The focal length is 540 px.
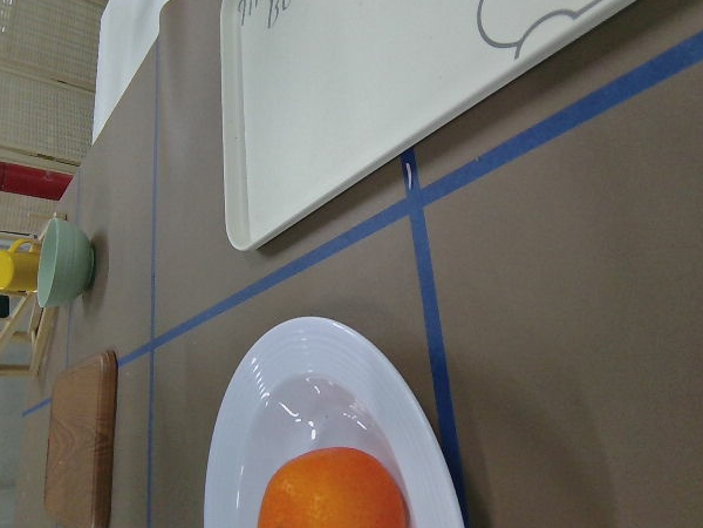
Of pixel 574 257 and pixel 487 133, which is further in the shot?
pixel 487 133

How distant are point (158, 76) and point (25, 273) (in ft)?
1.52

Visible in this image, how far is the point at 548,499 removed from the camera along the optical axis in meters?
0.21

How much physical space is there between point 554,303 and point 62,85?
219.7 cm

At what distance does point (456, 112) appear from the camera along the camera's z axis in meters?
0.26

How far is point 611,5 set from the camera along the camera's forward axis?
206mm

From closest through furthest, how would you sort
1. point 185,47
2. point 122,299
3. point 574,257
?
point 574,257 → point 185,47 → point 122,299

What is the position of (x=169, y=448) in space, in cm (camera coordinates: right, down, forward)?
(-17.0, 17.3, 51.2)

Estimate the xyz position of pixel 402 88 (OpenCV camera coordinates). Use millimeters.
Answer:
(28, -98, 300)

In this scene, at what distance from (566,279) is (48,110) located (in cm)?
212.9

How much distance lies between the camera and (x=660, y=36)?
0.633ft

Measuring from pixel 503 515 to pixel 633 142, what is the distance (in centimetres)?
15.6

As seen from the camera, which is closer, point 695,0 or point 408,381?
point 695,0

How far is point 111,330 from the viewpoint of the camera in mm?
707

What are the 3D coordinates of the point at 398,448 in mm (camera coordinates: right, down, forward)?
(20, 77, 228)

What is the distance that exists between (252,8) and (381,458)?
0.39 meters

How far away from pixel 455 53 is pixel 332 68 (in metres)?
0.11

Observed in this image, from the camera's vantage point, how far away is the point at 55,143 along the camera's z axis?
189.3 cm

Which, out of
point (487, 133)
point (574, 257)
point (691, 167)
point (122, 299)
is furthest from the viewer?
point (122, 299)

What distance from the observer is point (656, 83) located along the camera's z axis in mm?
192

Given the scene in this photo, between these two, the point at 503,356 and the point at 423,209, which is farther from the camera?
the point at 423,209

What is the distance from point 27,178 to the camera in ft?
3.94

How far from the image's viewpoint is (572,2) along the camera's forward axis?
0.22 meters
